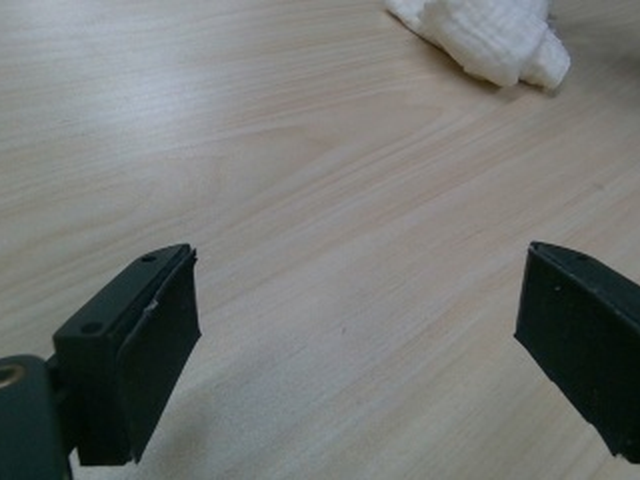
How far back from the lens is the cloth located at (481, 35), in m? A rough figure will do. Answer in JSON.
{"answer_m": 0.26}
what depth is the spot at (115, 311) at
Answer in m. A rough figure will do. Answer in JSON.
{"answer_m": 0.07}
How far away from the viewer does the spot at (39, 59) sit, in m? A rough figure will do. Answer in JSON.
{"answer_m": 0.21}
